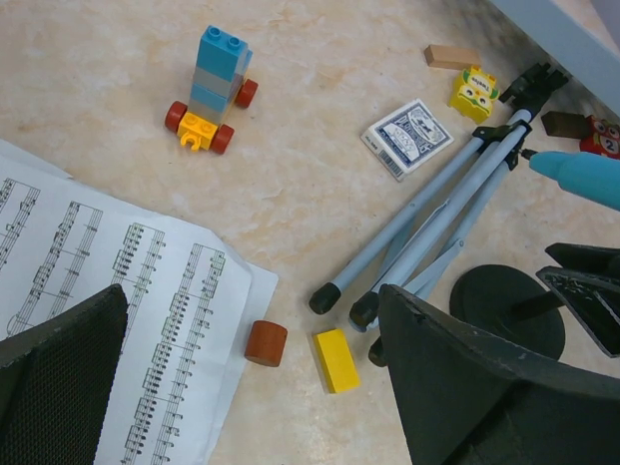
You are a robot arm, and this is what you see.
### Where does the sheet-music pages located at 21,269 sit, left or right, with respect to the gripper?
left

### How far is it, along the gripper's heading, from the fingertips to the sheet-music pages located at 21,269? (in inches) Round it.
4

